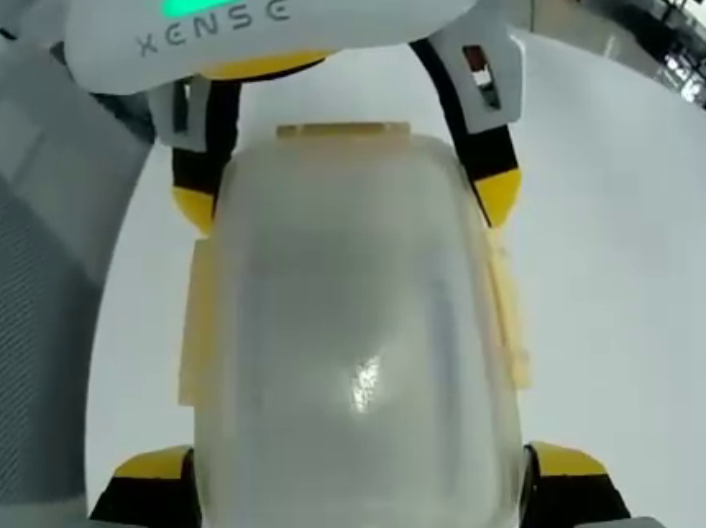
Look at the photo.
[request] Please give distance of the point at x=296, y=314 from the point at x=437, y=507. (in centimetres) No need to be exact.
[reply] 8
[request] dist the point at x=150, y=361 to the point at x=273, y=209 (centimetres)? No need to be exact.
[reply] 12
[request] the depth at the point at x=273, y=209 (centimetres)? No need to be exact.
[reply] 14
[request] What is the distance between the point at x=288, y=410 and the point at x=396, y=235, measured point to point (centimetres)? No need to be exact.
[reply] 8
